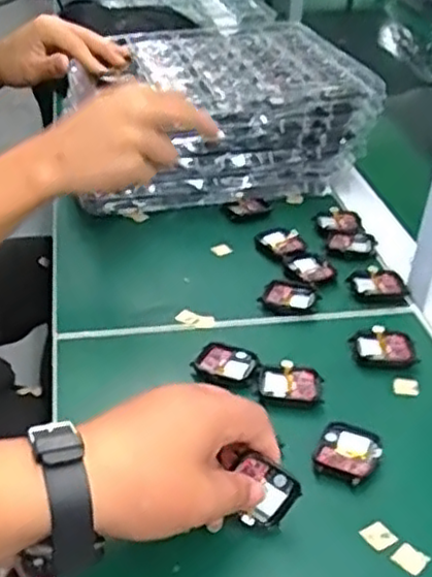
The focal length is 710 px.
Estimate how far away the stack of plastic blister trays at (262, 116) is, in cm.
81.2
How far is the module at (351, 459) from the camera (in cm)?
46.1
